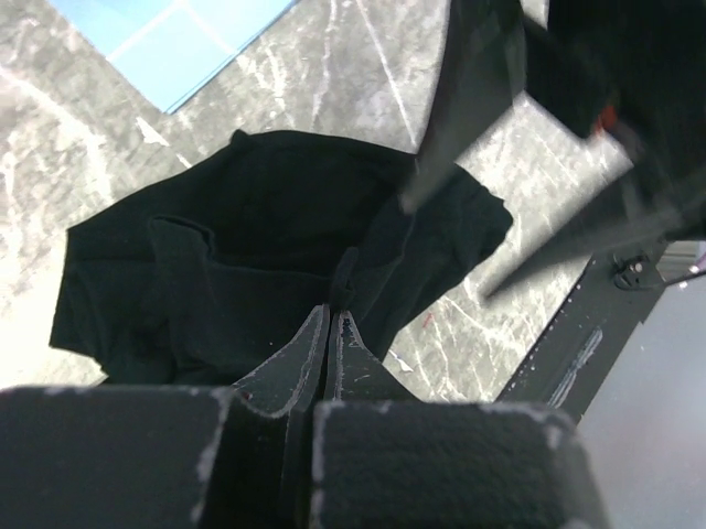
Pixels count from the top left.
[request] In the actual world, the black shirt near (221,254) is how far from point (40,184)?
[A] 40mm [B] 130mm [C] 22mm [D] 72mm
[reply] B
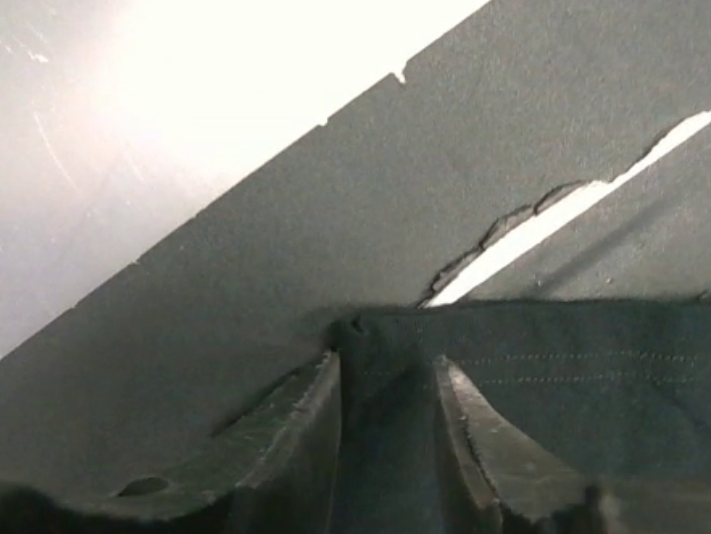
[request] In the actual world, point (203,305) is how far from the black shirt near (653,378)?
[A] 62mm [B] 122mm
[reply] B
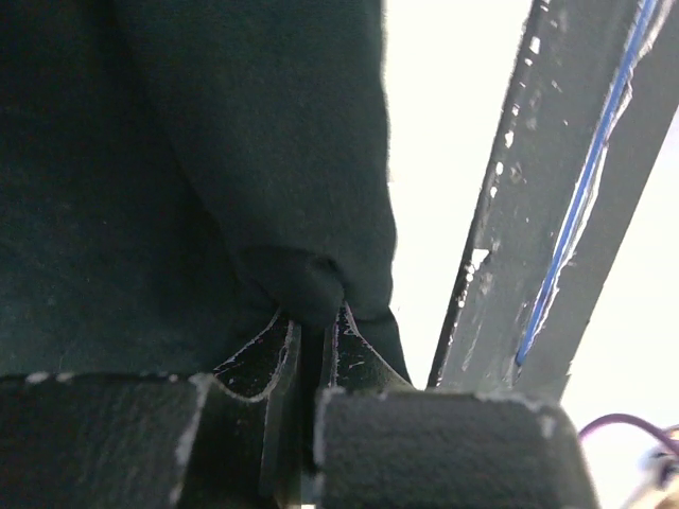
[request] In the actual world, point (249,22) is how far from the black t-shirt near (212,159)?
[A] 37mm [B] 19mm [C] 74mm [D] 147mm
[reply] A
